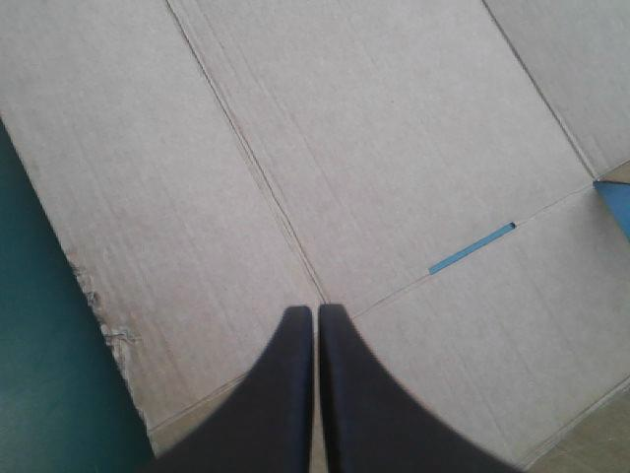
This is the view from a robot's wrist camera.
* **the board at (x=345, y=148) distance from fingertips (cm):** 17.0
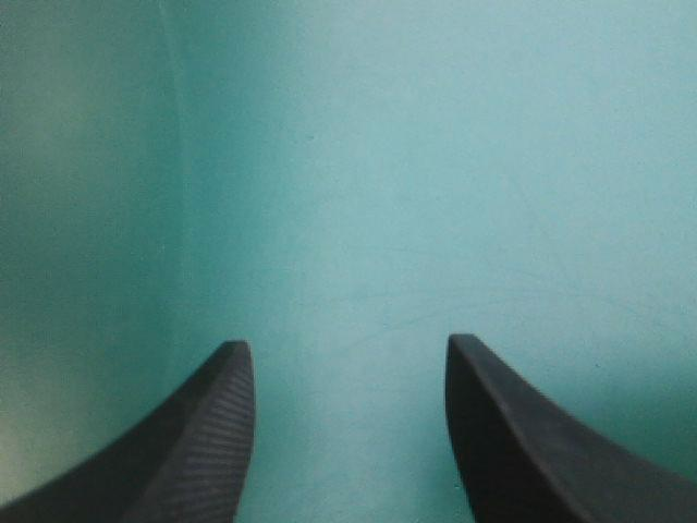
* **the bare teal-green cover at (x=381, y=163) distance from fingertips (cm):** 24.9
